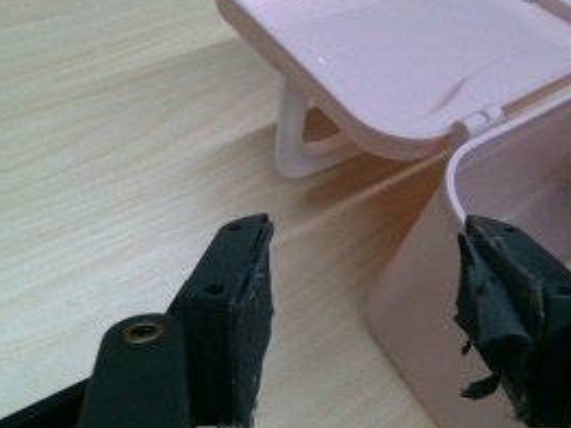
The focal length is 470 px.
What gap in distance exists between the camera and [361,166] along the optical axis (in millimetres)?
316

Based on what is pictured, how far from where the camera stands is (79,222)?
0.887 feet

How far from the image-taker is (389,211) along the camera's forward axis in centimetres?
30.0

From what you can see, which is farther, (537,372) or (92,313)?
(92,313)

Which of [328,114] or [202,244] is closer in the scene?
[328,114]

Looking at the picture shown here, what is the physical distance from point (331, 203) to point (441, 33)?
11.7 centimetres

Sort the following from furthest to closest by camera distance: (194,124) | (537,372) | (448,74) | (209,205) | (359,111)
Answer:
(194,124) > (209,205) > (448,74) > (359,111) > (537,372)

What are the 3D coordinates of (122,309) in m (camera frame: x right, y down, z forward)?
(-0.083, 0.049, 0.248)

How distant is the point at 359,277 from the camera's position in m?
0.273

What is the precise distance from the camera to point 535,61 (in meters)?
0.230

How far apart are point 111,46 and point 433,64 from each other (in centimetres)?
22.6

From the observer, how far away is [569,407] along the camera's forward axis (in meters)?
0.074

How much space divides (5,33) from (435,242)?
0.324m

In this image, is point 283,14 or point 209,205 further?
point 209,205

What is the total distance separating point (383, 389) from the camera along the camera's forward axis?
0.240 m

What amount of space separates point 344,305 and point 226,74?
0.187 meters

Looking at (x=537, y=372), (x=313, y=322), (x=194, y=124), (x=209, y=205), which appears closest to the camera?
(x=537, y=372)

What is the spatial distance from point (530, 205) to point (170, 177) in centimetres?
24.2

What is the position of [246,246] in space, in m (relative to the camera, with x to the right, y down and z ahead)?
(-0.007, 0.006, 0.091)

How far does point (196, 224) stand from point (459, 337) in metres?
0.161

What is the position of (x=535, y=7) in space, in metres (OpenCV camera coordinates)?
(0.155, -0.128, 0.282)

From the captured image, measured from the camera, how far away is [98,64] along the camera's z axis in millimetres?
334

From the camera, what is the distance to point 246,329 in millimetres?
79
